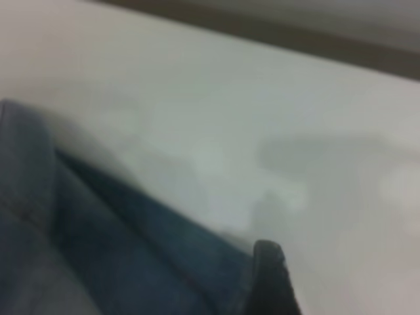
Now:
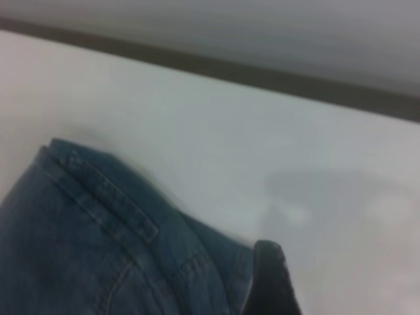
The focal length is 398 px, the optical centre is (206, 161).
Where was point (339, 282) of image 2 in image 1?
[392, 302]
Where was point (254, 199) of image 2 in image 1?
[283, 195]
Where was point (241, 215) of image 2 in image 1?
[267, 216]
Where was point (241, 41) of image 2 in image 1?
out of view
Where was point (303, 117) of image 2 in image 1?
[347, 90]
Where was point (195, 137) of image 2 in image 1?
[208, 115]
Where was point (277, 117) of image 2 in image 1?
[313, 90]
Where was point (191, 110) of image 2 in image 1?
[203, 80]
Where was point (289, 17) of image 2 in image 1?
out of view
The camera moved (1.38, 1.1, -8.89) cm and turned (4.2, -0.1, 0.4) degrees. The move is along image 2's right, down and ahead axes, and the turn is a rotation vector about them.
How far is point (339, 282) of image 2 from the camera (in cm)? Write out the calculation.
In image 1: (392, 302)
Lens distortion: small
Without the rotation = (392, 302) rotated by (-4.2, 0.1, -0.4) degrees = (399, 335)
Shift in x = 399 - 339 = 60 px
Pixels from centre = 399 - 206 = 193 px
Depth = (focal length * move right - pixels from centre * move ahead) / shift = (398 * 1.38 - 193 * (-8.89)) / 60 = (549.24 - (-1715.77)) / 60 = 2265.01 / 60 = 37.8 cm
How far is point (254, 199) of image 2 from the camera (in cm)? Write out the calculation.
In image 1: (283, 195)
Lens distortion: small
Without the rotation = (283, 195) rotated by (-4.2, 0.1, -0.4) degrees = (285, 224)
Shift in x = 285 - 254 = 31 px
Pixels from centre = 285 - 206 = 79 px
Depth = (focal length * move right - pixels from centre * move ahead) / shift = (398 * 1.38 - 79 * (-8.89)) / 31 = (549.24 - (-702.31)) / 31 = 1251.55 / 31 = 40.4 cm
